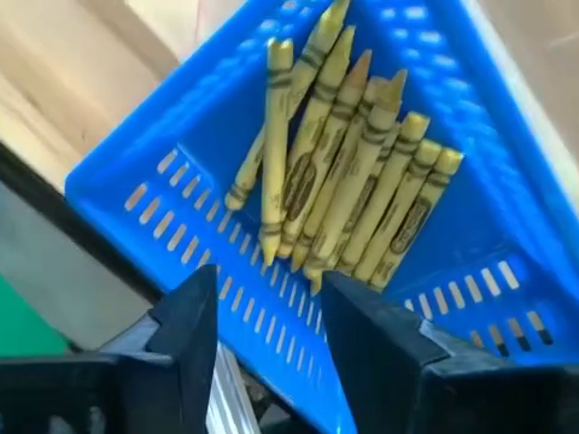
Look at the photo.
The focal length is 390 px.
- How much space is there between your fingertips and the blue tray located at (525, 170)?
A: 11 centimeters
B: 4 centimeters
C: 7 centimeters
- C
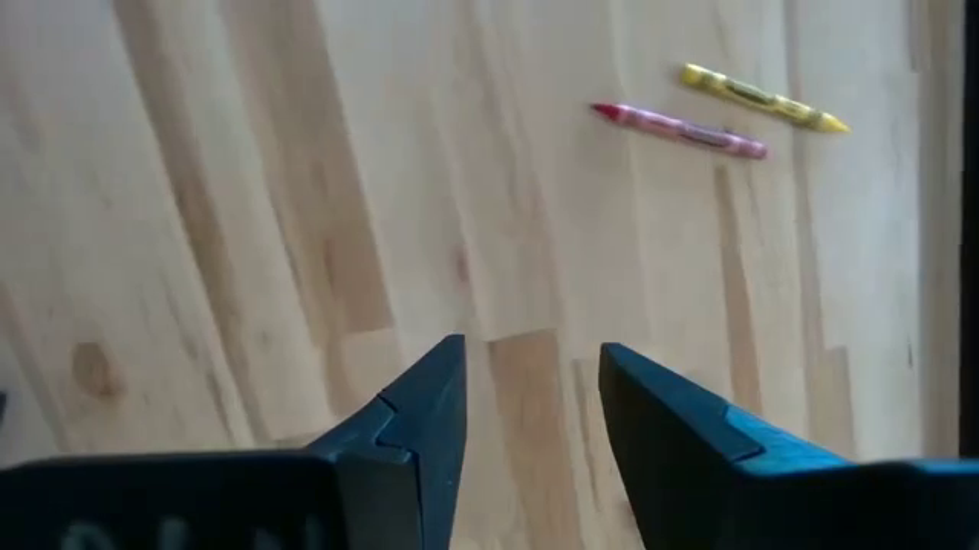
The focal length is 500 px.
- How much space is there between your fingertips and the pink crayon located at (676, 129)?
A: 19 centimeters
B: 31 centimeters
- A
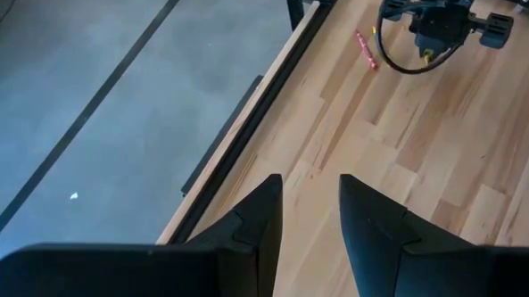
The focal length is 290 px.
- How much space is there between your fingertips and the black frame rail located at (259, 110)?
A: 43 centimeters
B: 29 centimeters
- A
